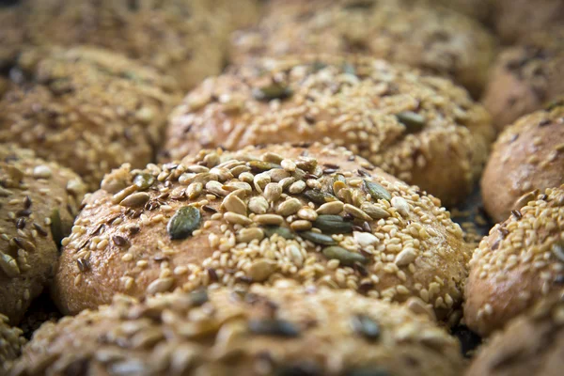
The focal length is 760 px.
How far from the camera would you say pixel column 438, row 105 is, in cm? Looks like 26.5 cm.
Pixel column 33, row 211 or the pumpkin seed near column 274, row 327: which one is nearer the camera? The pumpkin seed near column 274, row 327 is in front.
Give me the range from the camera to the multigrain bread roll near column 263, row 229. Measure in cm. Maybe 19.3 cm.
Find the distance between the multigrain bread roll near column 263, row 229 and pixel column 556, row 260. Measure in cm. roughly 7.1 cm
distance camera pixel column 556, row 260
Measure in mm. Roughly 181 mm from the viewpoint.
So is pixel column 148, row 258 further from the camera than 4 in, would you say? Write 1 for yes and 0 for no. 1
